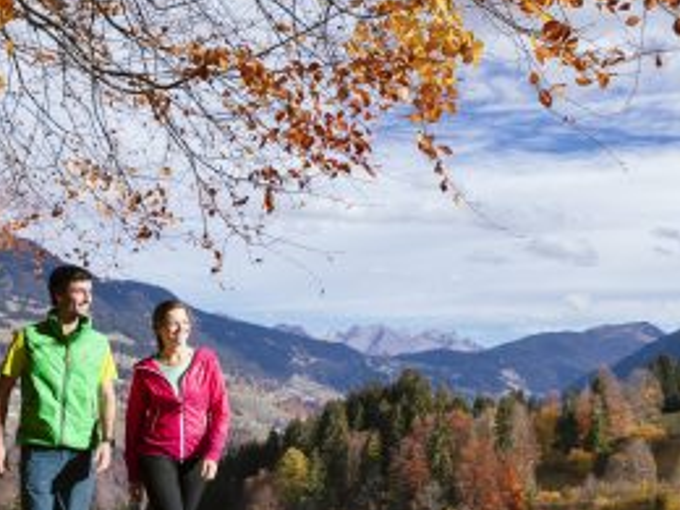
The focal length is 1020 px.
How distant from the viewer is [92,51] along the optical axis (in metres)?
7.71

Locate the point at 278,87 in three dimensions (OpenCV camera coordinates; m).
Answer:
(-0.44, -1.24, 7.80)

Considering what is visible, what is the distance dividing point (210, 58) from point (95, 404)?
10.9ft

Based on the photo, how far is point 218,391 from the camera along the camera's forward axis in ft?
29.4

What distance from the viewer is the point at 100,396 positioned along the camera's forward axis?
9047mm

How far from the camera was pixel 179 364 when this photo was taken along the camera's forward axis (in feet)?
29.1

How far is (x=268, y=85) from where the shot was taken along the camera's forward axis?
7.75 meters

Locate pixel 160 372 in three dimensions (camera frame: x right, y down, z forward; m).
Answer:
(-1.50, 1.01, 8.76)

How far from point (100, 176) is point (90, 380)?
1.77 m

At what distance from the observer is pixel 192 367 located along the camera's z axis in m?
8.87

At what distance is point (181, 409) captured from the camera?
8.67 meters

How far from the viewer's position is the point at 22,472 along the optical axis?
8579mm

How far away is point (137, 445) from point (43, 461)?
30.7 inches

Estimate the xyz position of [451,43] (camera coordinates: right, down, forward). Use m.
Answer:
(0.68, -1.28, 6.22)

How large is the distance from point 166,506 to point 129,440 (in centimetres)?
66

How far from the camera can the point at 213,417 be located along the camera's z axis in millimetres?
8937
